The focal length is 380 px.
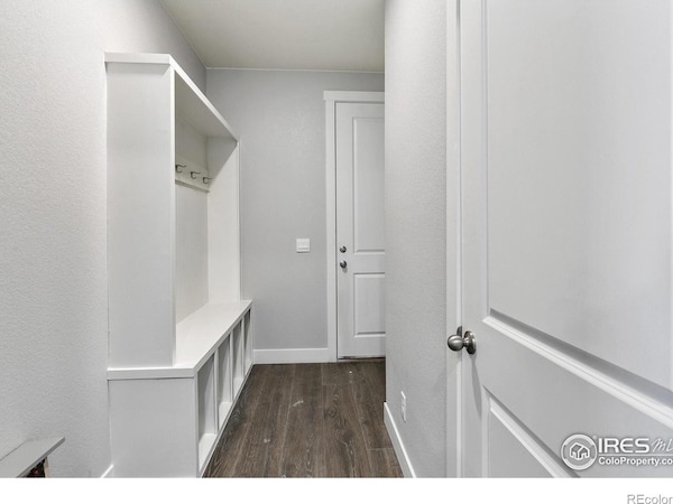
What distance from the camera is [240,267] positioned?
3209 millimetres

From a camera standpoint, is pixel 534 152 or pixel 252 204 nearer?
pixel 534 152

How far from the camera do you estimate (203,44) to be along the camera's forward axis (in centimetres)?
277

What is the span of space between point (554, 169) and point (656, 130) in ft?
0.58

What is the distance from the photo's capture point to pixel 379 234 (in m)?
3.28

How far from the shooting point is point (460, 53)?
39.1 inches

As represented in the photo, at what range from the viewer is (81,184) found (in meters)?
1.42

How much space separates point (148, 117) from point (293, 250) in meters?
1.80

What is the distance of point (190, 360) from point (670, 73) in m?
1.79

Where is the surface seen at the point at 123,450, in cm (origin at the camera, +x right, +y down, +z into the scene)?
(-90, 84, 162)

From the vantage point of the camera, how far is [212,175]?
3.13 metres

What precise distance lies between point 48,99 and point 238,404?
1.97 m

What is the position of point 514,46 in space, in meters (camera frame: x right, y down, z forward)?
(0.34, -0.39, 0.72)

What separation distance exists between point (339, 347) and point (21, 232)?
100.0 inches

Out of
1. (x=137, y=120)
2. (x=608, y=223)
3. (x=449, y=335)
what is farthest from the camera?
(x=137, y=120)

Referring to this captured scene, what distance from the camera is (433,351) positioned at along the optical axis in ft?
4.15

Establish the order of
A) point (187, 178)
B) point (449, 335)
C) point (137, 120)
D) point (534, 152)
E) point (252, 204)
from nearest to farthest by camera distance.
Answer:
point (534, 152)
point (449, 335)
point (137, 120)
point (187, 178)
point (252, 204)

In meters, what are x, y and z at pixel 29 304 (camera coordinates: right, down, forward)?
(-0.92, 0.16, 1.15)

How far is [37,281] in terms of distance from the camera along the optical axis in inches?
46.7

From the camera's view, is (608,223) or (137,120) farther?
(137,120)

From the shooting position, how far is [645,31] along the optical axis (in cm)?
44

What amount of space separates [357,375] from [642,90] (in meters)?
2.78

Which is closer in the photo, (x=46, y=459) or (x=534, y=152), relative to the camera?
(x=534, y=152)
